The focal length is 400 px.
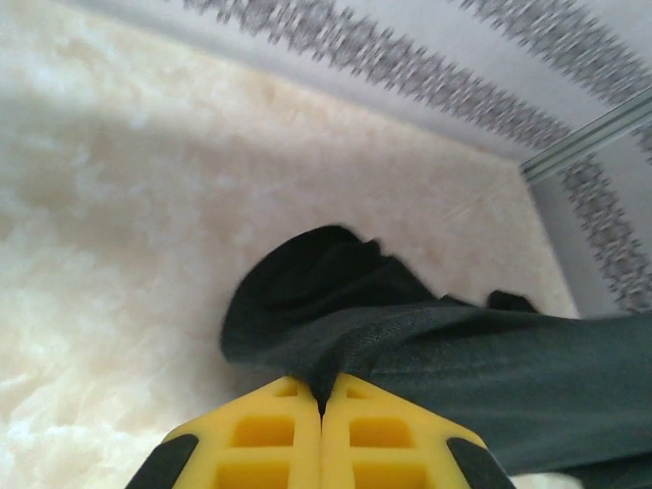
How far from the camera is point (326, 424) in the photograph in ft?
0.223

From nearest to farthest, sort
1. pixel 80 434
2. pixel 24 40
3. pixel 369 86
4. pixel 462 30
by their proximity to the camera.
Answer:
pixel 80 434, pixel 24 40, pixel 462 30, pixel 369 86

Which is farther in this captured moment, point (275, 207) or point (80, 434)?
point (275, 207)

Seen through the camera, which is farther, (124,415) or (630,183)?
(630,183)

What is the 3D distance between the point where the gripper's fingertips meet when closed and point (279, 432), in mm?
22

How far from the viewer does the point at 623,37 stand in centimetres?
53.8

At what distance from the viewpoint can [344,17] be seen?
44.1 centimetres

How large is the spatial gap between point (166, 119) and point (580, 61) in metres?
0.569

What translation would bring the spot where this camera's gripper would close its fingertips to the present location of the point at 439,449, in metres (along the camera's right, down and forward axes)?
(0.018, -0.003, -0.033)

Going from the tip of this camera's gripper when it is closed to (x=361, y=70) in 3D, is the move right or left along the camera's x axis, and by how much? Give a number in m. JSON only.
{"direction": "right", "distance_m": 0.053}

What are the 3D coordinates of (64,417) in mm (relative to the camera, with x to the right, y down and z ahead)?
(-158, 105, 245)

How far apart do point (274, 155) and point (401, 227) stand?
0.183 m

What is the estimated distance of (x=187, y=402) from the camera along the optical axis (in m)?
0.287

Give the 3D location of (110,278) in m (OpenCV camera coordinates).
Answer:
(-0.153, 0.023, 0.292)

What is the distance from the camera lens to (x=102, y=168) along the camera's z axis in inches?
12.64

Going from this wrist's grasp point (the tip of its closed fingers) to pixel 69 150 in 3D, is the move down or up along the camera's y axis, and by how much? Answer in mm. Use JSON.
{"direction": "up", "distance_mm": 111}

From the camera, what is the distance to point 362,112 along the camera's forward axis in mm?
554

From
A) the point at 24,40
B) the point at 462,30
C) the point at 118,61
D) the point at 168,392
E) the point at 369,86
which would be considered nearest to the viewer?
the point at 168,392

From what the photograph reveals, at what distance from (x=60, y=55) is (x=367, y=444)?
15.99 inches

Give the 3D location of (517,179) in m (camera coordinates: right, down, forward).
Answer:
(0.373, -0.128, 0.751)

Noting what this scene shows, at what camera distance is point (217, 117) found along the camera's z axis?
1.342 feet

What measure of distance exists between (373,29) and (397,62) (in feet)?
0.217

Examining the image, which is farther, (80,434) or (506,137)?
(506,137)

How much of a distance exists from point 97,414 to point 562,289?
69.9cm

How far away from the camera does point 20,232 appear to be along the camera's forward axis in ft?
0.891

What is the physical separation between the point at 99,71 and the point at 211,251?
0.627 feet

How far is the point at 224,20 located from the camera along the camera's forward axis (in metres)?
0.420
